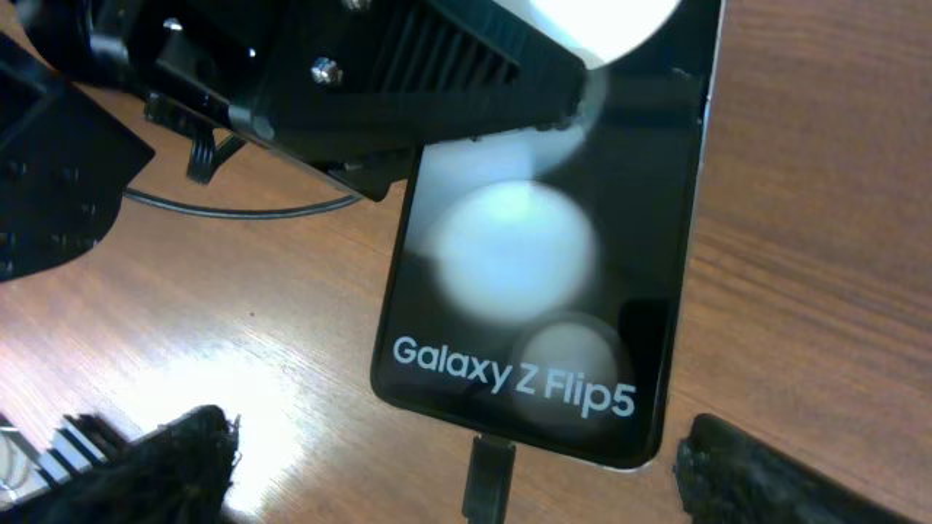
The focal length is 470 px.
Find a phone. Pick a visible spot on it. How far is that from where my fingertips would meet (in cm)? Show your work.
Where the fingertips would meet: pixel (460, 434), depth: about 9.5 cm
Phone: pixel (526, 341), depth: about 10.9 cm
Ahead = object depth - fingertip depth = 10.9 - 9.5 = 1.4 cm
Right of the fingertips: about 1.5 cm
Down from the fingertips: about -1.6 cm
Distance = sqrt(ahead^2 + right^2 + down^2) = sqrt(1.4^2 + 1.5^2 + (-1.6)^2) = 2.6 cm
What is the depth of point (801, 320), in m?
0.272
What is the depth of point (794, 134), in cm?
29.9
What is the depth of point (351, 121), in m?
0.116
